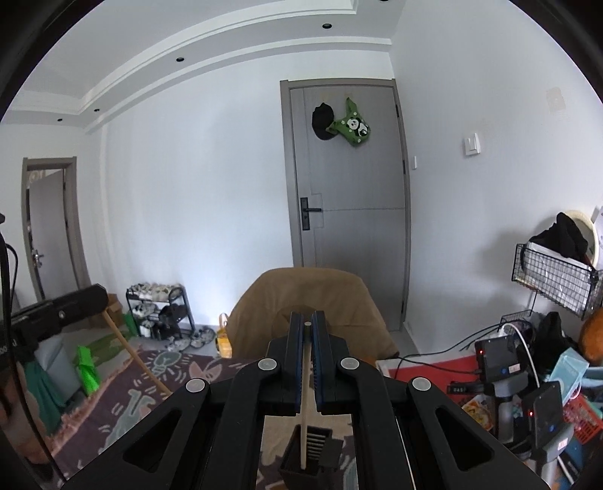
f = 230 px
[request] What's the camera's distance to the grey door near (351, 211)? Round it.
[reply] 162cm
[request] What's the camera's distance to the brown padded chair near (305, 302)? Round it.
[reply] 73cm
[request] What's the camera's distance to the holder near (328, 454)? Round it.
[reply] 19cm
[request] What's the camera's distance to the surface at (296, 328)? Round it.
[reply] 10cm
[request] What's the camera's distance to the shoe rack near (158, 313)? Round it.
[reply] 181cm
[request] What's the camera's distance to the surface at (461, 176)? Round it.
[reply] 82cm
